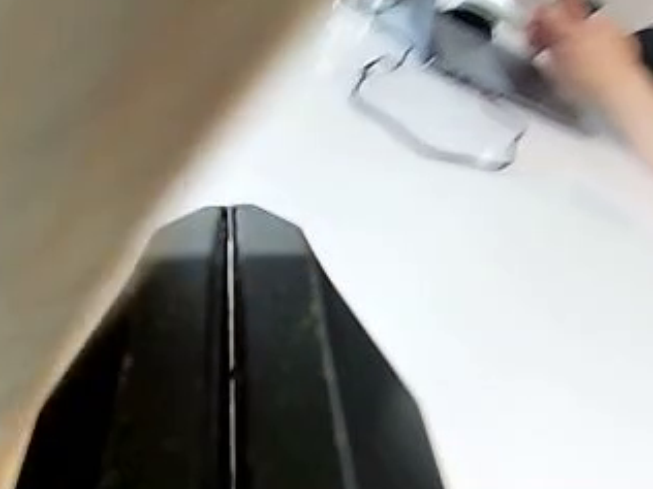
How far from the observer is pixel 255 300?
7.4 centimetres

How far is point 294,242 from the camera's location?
0.278 ft

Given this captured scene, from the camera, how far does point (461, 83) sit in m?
0.810

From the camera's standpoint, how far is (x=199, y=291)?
0.075 metres

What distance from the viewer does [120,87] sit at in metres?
0.058

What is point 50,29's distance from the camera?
2.08 inches

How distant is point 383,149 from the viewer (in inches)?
21.05
